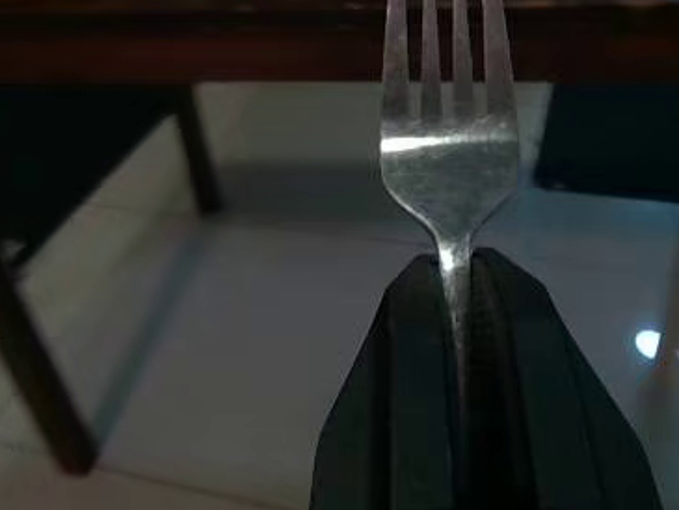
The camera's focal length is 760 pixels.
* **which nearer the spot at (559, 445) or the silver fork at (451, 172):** The spot at (559, 445).
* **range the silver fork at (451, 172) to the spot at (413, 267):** 2.1 centimetres.
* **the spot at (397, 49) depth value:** 13.6 centimetres.
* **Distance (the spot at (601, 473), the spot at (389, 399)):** 2.1 centimetres.
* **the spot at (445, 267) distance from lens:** 10.5 centimetres.
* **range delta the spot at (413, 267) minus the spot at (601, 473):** 2.9 centimetres.
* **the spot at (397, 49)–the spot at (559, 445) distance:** 8.4 centimetres.
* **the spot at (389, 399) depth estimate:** 7.8 centimetres.
